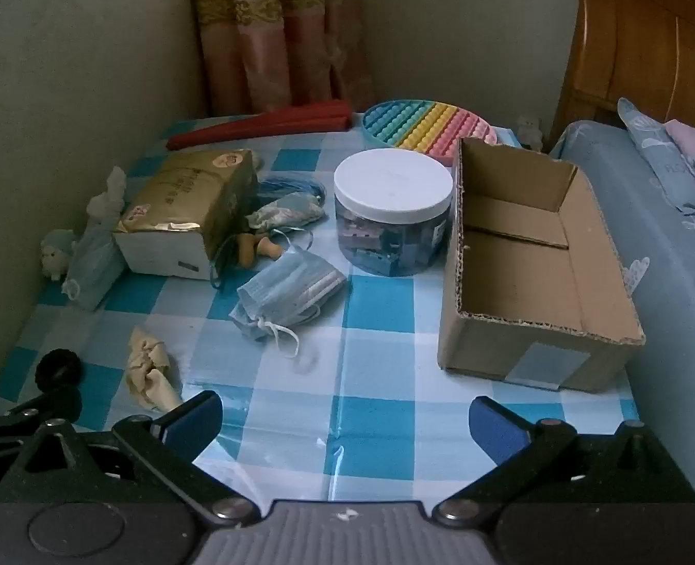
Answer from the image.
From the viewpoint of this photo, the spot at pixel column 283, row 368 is 26.6 centimetres away.
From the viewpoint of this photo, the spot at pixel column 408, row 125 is 51.4 centimetres away.
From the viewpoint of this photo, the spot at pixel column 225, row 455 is 22.0 centimetres away.
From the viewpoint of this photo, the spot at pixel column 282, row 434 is 23.1 centimetres away.
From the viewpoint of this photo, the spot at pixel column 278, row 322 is 27.3 centimetres away.
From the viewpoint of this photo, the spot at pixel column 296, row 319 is 28.2 centimetres away.
